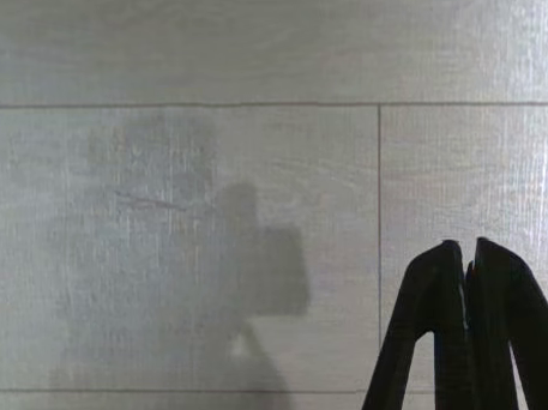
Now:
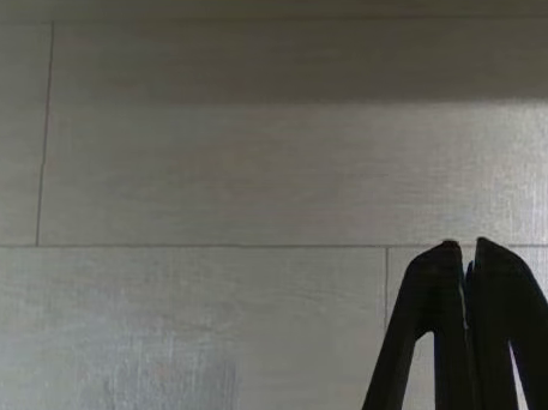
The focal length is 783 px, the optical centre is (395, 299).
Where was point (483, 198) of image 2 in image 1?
[498, 43]
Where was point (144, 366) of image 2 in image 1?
[100, 250]
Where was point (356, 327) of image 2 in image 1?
[345, 204]
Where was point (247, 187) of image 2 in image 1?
[206, 29]
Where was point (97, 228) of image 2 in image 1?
[26, 83]
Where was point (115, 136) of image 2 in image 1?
out of view
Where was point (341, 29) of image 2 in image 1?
out of view
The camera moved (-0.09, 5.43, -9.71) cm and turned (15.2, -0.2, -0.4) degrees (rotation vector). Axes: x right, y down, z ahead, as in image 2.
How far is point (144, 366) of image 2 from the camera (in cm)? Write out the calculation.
In image 1: (100, 250)
Lens distortion: small
Corrected for the turn = (100, 250) rotated by (-15.2, 0.2, 0.4) degrees = (97, 458)
Disparity in y = 458 - 366 = 92 px
Pixels from centre = 458 - 299 = 159 px
Depth = (focal length * move down - pixels from centre * move ahead) / disparity = (783 * 5.43 - 159 * (-9.71)) / 92 = (4251.69 - (-1543.89)) / 92 = 5795.58 / 92 = 63.0 cm
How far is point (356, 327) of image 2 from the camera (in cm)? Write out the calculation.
In image 1: (345, 204)
Lens distortion: small
Corrected for the turn = (345, 204) rotated by (-15.2, 0.2, 0.4) degrees = (348, 413)
Disparity in y = 413 - 327 = 86 px
Pixels from centre = 413 - 299 = 114 px
Depth = (focal length * move down - pixels from centre * move ahead) / disparity = (783 * 5.43 - 114 * (-9.71)) / 86 = (4251.69 - (-1106.94)) / 86 = 5358.63 / 86 = 62.3 cm
